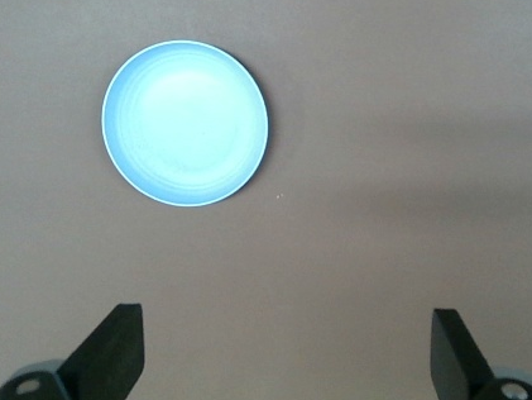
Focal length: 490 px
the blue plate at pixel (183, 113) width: 0.197 meters
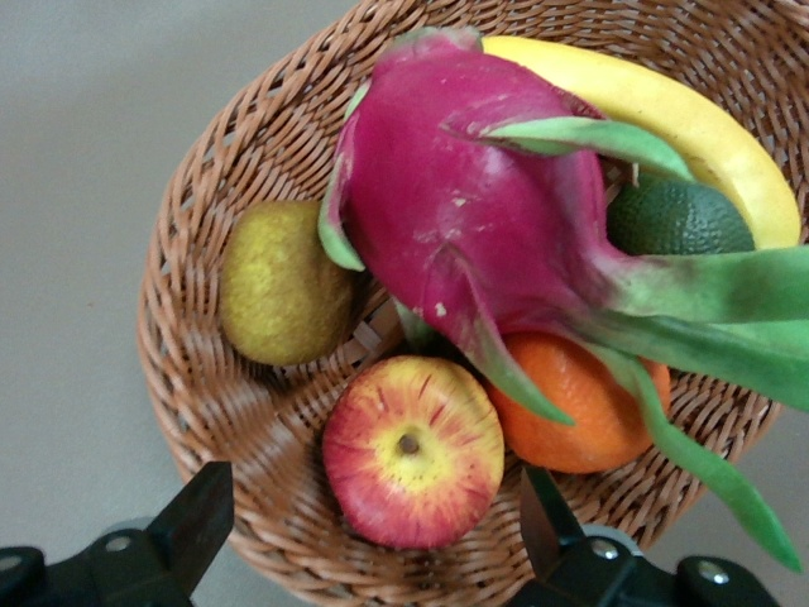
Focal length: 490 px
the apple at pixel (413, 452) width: 0.065 meters
